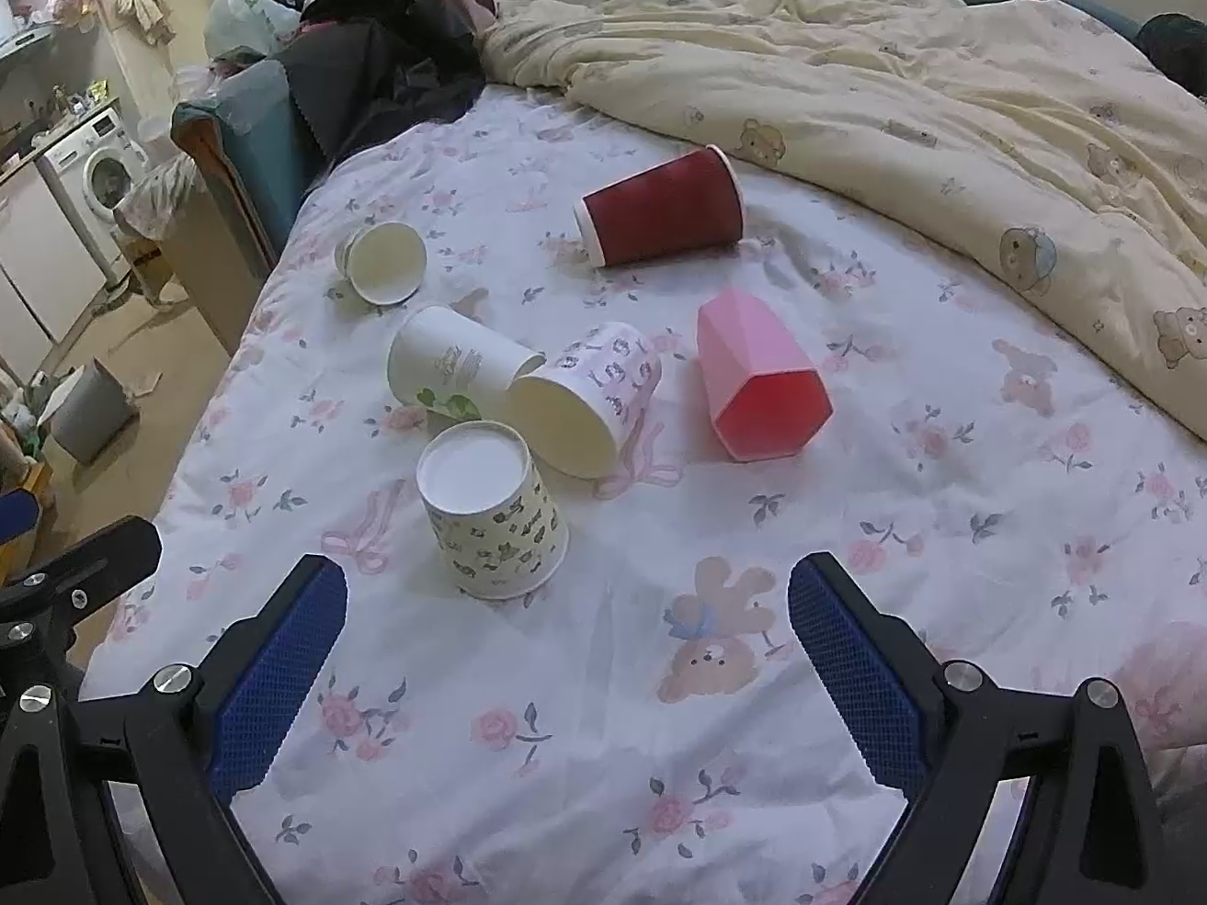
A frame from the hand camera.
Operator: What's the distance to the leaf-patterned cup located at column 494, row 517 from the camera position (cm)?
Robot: 24 centimeters, roughly.
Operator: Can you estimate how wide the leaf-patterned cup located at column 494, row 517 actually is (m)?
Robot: The leaf-patterned cup located at column 494, row 517: about 0.06 meters.
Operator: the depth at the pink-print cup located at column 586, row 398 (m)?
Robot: Close to 0.28 meters.
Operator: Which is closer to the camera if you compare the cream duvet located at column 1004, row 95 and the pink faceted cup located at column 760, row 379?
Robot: The pink faceted cup is closer to the camera.
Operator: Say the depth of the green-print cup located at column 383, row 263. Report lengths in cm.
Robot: That's 46 centimeters.
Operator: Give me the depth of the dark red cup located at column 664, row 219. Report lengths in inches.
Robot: Somewhere near 17 inches.
